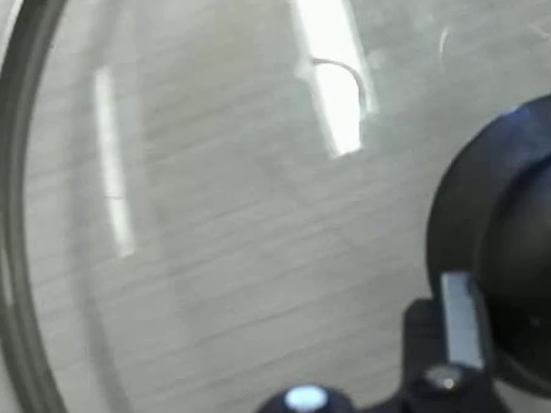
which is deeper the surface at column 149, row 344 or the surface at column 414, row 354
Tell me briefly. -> The surface at column 149, row 344, by depth.
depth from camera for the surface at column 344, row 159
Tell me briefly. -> 0.220 meters from the camera.
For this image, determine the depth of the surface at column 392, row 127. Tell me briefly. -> Around 0.217 meters.
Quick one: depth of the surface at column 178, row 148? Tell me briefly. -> Close to 0.225 meters.
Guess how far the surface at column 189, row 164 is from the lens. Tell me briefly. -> It's 0.225 meters away.
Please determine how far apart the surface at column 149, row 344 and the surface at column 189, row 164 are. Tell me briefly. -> Close to 0.047 meters.
